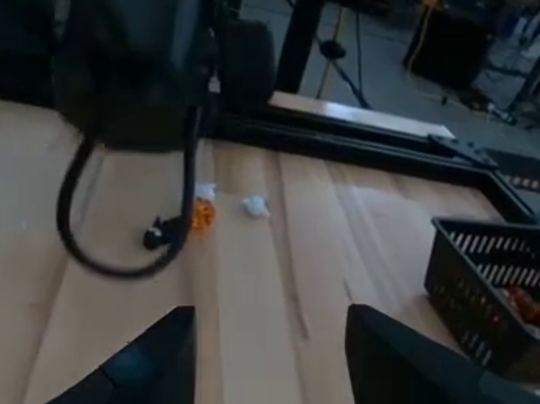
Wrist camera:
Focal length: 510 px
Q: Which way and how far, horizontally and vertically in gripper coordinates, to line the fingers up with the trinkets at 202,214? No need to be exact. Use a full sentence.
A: The in-plane displacement from the gripper axis to the trinkets at 202,214 amounts to 0.03m to the left and 0.06m down.
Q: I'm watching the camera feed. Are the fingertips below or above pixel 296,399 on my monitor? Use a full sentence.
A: The fingertips appear above pixel 296,399 in the picture.
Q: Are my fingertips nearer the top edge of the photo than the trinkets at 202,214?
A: No.
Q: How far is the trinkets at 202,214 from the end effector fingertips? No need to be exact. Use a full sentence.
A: The distance separating the trinkets at 202,214 from the fingertips is 0.26m.
